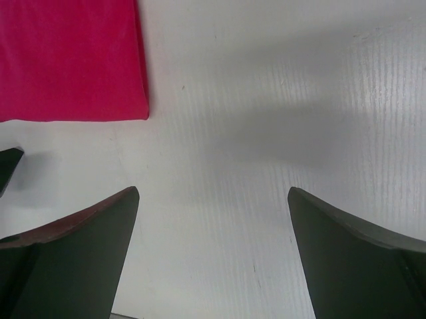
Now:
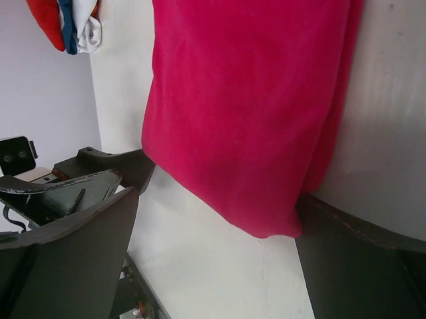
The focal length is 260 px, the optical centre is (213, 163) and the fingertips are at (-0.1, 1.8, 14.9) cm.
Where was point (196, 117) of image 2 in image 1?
[46, 56]
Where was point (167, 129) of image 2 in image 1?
[20, 75]
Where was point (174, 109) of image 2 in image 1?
[23, 56]
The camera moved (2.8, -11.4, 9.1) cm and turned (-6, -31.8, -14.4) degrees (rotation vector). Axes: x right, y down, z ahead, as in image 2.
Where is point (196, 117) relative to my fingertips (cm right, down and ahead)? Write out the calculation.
In image 1: (46, 56)
Lens distortion: small
With the camera's turn undone = (46, 56) rotated by (6, 31.8, 14.4) degrees = (235, 22)
Shift in y = 22 - 117 = -95 px
Pixels from centre = 22 - 163 = -141 px
Depth = (focal length × move down - pixels from centre × move ahead) / shift = (260 × (-11.4) - (-141) × 9.1) / (-95) = (-2964 - (-1283.1)) / (-95) = -1680.9 / (-95) = 17.7 cm
Right of the camera = (x - centre x) × depth / focal length = (196 - 213) × 17.7 / 260 = -1.2 cm
Down from the camera = (y - centre y) × depth / focal length = (117 - 163) × 17.7 / 260 = -3.1 cm
Offset = (right, down, depth) - fingertips = (-1.2, -3.1, 17.7) - (-0.1, 1.8, 14.9) = (-1.1, -4.9, 2.8) cm
Between the fingers? no
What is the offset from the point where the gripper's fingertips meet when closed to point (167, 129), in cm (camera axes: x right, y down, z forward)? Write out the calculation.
In image 1: (20, 75)
Lens distortion: small
With the camera's turn undone = (20, 75) rotated by (6, 31.8, 14.4) degrees = (212, 40)
Shift in y = 40 - 129 = -89 px
Pixels from centre = 40 - 163 = -123 px
Depth = (focal length × move down - pixels from centre × move ahead) / shift = (260 × (-11.4) - (-123) × 9.1) / (-89) = (-2964 - (-1119.3)) / (-89) = -1844.7 / (-89) = 20.7 cm
Right of the camera = (x - centre x) × depth / focal length = (167 - 213) × 20.7 / 260 = -3.7 cm
Down from the camera = (y - centre y) × depth / focal length = (129 - 163) × 20.7 / 260 = -2.7 cm
Offset = (right, down, depth) - fingertips = (-3.7, -2.7, 20.7) - (-0.1, 1.8, 14.9) = (-3.6, -4.5, 5.8) cm
Between the fingers? no
